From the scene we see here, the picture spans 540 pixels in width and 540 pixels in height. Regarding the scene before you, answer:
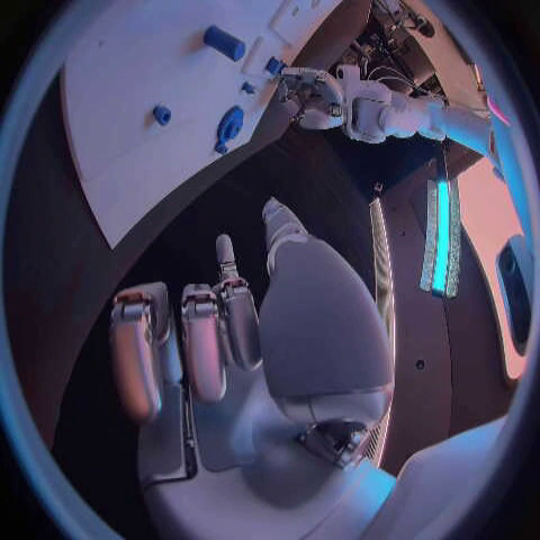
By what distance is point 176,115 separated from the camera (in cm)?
12.0

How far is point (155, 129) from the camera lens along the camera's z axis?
11.0 centimetres

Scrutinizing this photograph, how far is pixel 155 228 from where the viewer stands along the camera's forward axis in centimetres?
24.9

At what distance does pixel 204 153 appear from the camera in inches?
9.14

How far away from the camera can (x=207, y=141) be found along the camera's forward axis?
215 millimetres

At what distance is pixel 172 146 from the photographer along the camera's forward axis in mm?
153

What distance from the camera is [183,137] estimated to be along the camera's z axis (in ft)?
0.52

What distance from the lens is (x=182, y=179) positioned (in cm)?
22.8

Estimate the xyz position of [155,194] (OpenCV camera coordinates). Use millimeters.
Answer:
(-167, -91, 183)

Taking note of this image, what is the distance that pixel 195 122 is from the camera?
0.16 metres
